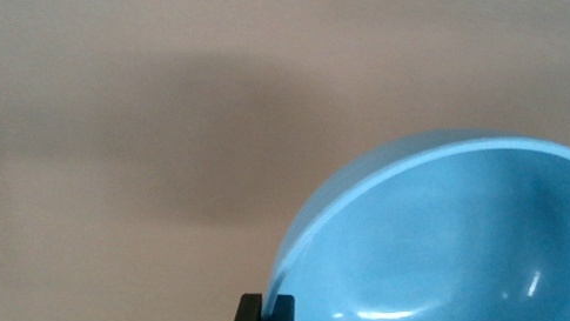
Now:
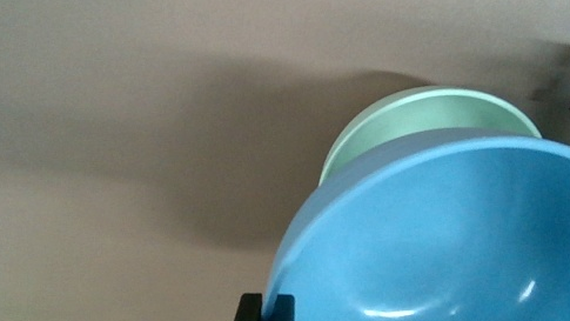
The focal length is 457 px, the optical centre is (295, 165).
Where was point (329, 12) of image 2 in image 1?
hidden
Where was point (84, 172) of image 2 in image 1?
hidden
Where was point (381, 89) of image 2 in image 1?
hidden
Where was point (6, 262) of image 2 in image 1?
out of view
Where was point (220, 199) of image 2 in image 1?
hidden
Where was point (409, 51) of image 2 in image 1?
hidden
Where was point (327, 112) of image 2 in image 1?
hidden
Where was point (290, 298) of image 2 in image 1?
on the gripper
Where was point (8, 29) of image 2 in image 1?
[261, 192]
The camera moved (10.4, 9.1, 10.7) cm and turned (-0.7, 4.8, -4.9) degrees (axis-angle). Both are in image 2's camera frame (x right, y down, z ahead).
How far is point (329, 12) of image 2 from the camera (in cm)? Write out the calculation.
Same point in image 1: hidden, so can't triangulate
Depth ≈ 26.0 cm
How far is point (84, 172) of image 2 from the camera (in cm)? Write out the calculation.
Same point in image 1: hidden, so can't triangulate
Depth ≈ 29.8 cm
